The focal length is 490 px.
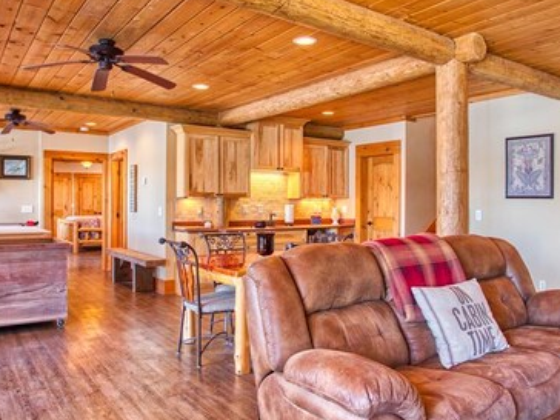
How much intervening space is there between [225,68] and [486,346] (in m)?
3.37

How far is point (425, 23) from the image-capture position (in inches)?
135

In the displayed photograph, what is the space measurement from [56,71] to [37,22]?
4.66ft

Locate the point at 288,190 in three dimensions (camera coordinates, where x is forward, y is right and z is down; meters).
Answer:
(7.75, 0.14, -0.31)

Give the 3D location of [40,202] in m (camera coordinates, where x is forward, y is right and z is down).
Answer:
(8.41, -4.06, -0.13)

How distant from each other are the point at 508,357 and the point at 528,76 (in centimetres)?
309

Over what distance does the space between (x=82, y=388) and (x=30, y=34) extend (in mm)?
2641

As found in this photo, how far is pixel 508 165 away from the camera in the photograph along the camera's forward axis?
5602mm

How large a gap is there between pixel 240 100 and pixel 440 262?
4.04m

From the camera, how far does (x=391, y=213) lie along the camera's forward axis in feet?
25.1

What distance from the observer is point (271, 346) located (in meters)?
2.16

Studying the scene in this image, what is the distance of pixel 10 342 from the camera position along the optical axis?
14.7ft

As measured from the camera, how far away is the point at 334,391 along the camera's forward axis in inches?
69.0

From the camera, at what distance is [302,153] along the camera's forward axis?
7.54 m

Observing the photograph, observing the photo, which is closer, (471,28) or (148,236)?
(471,28)

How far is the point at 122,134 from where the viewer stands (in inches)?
338

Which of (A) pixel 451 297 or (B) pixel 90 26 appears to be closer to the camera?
(A) pixel 451 297

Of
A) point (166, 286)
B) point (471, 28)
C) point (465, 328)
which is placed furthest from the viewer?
point (166, 286)

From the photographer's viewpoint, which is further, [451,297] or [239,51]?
[239,51]

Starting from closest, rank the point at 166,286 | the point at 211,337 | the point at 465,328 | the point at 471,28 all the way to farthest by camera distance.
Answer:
the point at 465,328
the point at 471,28
the point at 211,337
the point at 166,286

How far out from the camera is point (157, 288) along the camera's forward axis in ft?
22.7

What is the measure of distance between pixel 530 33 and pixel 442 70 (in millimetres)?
671

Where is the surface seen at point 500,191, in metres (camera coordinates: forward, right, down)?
(5.68, 2.58, -0.21)
